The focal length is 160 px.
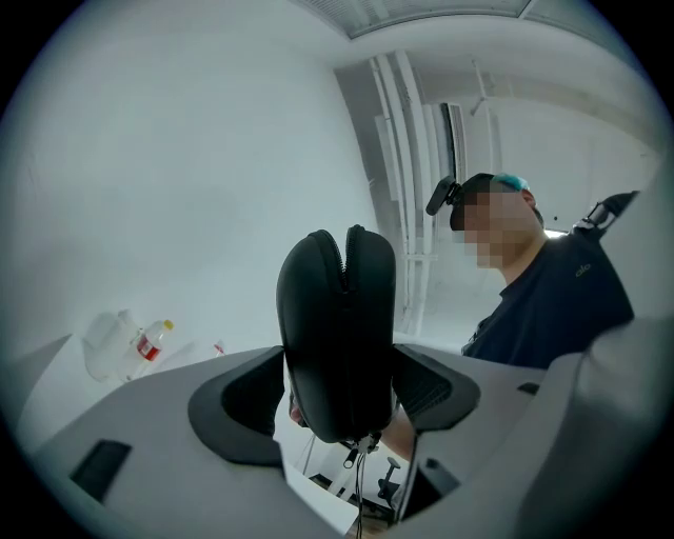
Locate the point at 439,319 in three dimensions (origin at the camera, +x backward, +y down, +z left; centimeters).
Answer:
(-214.8, 79.2, -156.6)

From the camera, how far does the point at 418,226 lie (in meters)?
1.71

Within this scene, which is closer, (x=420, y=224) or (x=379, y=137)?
(x=379, y=137)

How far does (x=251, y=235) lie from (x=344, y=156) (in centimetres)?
100.5

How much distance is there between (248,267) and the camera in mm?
553

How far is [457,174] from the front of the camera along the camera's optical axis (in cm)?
117.3

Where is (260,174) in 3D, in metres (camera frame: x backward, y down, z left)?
(-0.550, -0.381, 0.313)

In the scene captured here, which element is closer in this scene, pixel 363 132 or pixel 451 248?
pixel 363 132

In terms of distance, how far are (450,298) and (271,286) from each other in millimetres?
2702

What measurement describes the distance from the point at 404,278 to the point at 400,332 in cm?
80.1

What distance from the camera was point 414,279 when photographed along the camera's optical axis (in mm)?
2132

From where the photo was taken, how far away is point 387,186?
1.64m

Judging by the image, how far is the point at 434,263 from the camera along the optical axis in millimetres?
2202

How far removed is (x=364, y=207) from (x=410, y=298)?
5.361 ft

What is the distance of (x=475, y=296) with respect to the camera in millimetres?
2023

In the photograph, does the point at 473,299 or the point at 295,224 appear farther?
the point at 473,299

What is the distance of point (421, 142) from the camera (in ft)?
3.58

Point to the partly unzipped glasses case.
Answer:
(337, 316)
